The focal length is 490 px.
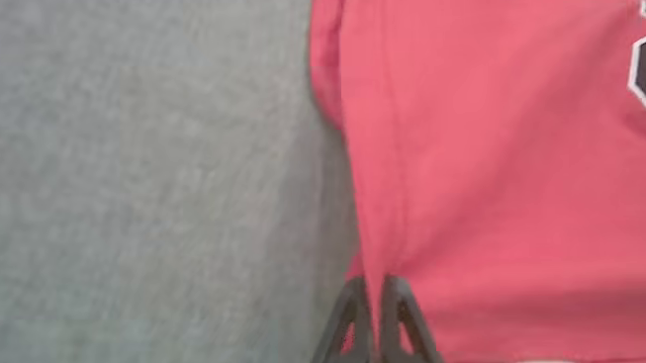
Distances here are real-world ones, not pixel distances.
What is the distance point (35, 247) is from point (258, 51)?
0.295ft

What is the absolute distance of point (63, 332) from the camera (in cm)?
10.5

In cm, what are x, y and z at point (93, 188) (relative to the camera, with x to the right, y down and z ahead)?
(-5.5, 0.2, 12.2)

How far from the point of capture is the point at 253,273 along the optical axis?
0.127m

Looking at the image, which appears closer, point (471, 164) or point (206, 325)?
point (206, 325)

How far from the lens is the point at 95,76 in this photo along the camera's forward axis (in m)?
0.138

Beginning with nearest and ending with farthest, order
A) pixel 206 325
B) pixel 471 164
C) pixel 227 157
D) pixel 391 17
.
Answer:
1. pixel 206 325
2. pixel 227 157
3. pixel 471 164
4. pixel 391 17

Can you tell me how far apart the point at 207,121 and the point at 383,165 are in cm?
5.4

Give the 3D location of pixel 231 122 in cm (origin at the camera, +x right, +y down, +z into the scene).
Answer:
(-2.6, -1.7, 14.8)

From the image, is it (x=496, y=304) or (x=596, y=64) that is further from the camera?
(x=596, y=64)

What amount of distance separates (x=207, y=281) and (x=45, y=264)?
0.114 ft

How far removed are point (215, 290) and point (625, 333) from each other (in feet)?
0.497

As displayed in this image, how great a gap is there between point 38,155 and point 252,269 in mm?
57

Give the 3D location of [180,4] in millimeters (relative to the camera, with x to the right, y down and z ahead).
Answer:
(-44, -54, 164)

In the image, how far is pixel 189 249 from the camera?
124 mm

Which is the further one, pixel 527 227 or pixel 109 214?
pixel 527 227

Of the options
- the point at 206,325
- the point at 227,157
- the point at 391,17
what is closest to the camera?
the point at 206,325

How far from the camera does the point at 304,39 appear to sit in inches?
7.07

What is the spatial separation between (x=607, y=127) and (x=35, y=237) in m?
0.214

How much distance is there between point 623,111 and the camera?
0.208 meters

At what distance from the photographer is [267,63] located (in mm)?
166

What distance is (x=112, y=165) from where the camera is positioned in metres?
0.127

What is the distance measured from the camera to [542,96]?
0.634ft
